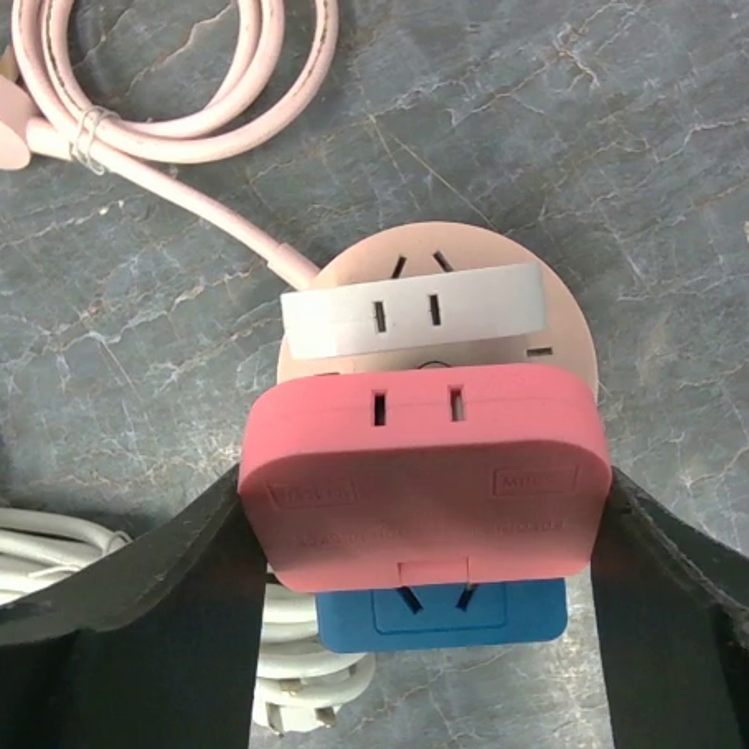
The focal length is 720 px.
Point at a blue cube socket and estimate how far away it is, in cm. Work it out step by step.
Position in the image: (423, 617)
Edge pixels: (318, 622), (567, 609)
Apparent span = sqrt((567 - 318)^2 + (622 - 609)^2) = 249 px
Real span: about 5.8 cm
Distance = focal length * real span / apparent span = 720 * 5.8 / 249 = 16.8 cm
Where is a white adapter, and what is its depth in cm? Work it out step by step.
Position in the image: (477, 304)
Edge pixels: (283, 327), (544, 296)
Apparent span = sqrt((544 - 283)^2 + (327 - 296)^2) = 263 px
Real span: about 5.8 cm
Distance = focal length * real span / apparent span = 720 * 5.8 / 263 = 15.9 cm
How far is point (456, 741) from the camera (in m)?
0.26
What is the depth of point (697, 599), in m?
0.08
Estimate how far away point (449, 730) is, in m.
0.26
